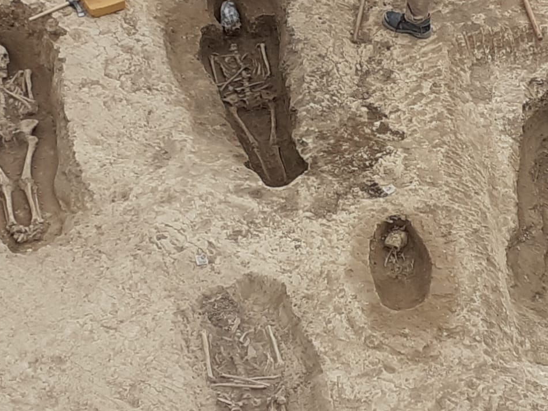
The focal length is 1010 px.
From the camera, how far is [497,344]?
6619 mm

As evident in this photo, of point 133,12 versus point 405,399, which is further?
point 133,12

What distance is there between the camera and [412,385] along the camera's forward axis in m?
6.44

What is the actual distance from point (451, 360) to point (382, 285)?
846mm

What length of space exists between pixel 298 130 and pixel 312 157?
0.33 m

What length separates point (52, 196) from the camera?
7.91m

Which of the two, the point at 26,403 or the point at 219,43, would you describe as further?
the point at 219,43

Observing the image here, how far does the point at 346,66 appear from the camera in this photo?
8314mm

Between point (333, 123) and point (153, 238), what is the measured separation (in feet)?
5.64

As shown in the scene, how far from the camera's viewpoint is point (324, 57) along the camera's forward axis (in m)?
8.33

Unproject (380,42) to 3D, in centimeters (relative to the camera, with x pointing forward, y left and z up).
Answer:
(849, -90, 138)

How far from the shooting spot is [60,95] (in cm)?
824

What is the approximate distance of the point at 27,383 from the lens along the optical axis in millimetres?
6585

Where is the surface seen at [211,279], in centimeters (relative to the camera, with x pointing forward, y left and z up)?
(702, 42, -51)

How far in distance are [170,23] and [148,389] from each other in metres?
3.57

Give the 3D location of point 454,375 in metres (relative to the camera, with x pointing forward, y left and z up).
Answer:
(6.45, -1.15, -1.08)

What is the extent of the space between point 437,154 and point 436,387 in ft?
6.38

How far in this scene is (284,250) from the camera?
7115 mm

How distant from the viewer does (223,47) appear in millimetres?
9080

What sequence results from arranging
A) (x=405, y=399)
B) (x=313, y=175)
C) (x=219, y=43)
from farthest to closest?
(x=219, y=43) > (x=313, y=175) > (x=405, y=399)

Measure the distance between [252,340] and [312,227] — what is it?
3.08 feet

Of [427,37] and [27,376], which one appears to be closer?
[27,376]

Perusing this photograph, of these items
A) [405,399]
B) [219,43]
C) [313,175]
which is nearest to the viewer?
[405,399]
